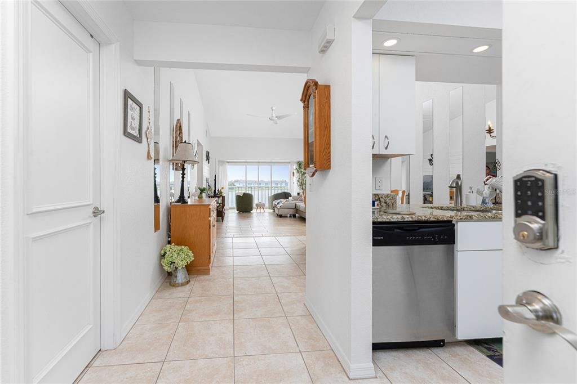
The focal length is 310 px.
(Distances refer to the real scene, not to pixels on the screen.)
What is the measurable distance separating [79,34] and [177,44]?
2.92 feet

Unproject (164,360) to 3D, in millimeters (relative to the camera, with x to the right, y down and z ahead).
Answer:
(-784, 1061, 1948)

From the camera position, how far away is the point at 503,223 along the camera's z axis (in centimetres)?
62

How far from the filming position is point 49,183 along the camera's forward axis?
1.49 meters

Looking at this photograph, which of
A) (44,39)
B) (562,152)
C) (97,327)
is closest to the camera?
(562,152)

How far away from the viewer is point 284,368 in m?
1.87

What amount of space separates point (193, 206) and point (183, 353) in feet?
6.28

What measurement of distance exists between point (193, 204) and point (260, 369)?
2282mm

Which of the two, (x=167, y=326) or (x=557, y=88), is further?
(x=167, y=326)

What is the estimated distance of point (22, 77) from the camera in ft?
4.10

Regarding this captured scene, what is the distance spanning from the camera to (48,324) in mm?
1488

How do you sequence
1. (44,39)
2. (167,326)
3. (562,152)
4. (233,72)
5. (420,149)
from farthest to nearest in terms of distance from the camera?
1. (233,72)
2. (420,149)
3. (167,326)
4. (44,39)
5. (562,152)

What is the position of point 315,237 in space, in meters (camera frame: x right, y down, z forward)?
(0.23, 0.38, 2.58)

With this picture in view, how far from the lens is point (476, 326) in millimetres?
2070

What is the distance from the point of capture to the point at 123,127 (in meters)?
2.21

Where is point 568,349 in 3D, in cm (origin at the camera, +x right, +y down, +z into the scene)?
(43, 24, 47)

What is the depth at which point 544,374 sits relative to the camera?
52 cm

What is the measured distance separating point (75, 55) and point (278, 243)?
4.51 m

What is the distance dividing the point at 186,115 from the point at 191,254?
3017 mm

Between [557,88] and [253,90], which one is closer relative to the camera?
[557,88]

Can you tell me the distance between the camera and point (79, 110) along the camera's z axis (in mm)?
1783

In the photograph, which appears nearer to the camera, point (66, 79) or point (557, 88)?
point (557, 88)

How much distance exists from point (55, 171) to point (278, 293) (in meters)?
2.24
